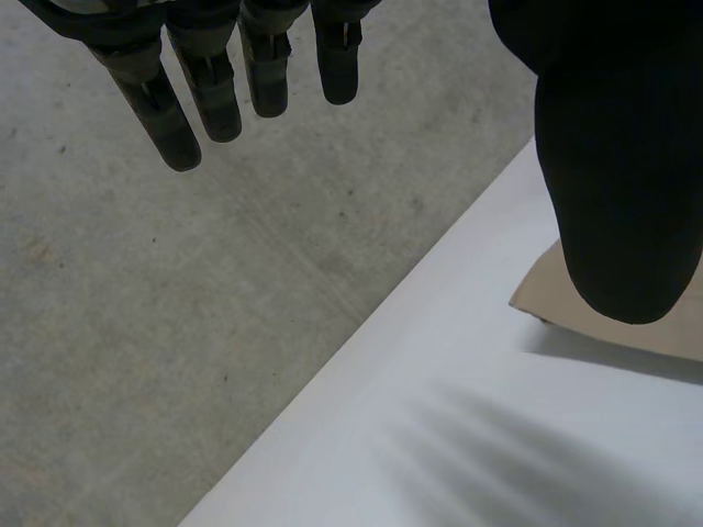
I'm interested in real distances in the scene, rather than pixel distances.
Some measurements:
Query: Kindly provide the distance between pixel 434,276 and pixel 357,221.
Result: 16.9cm.
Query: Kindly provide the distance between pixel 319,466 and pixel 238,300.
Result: 30.1cm.
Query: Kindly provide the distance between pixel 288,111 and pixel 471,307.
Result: 43.5cm.
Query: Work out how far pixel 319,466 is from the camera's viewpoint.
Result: 43.9cm.
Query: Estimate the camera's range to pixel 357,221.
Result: 71.8cm.
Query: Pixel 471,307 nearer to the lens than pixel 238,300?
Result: Yes.
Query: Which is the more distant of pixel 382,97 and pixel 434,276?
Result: Pixel 382,97.
